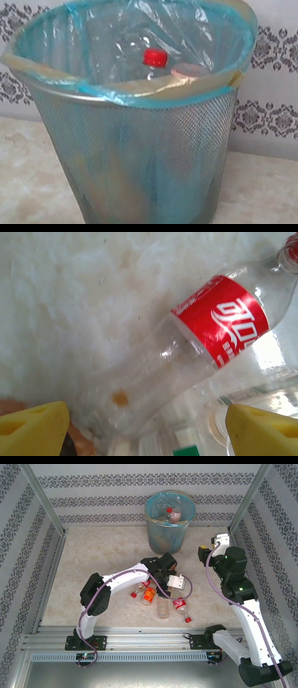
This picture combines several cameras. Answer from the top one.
(1) From the camera, how far is the bin near x=138, y=116?
Solution: 31.3 centimeters
(2) In three-dimensional space, how far apart are the spot at pixel x=255, y=106 and the spot at pixel x=118, y=89?
Solution: 37.1 centimeters
(3) Between the spot at pixel x=118, y=89 and the spot at pixel x=196, y=204, which is nearer the lens?
Solution: the spot at pixel x=118, y=89
(4) Need depth of the spot at pixel x=84, y=196 from the camera.
Solution: 43.3 centimeters
(5) Which has the larger distance to the camera, the spot at pixel x=92, y=205 or the spot at pixel x=255, y=106?
Solution: the spot at pixel x=255, y=106
(6) If I'm looking through this camera, how far away is the spot at pixel x=287, y=54?
Solution: 53.1 centimeters
(7) Determine whether the spot at pixel x=269, y=28 is positioned at a distance of less than 70 centimeters from the camera. Reply YES or NO.
Solution: YES
(8) how far the spot at pixel x=269, y=28 from the bin near x=138, y=116
Solution: 30.9 centimeters
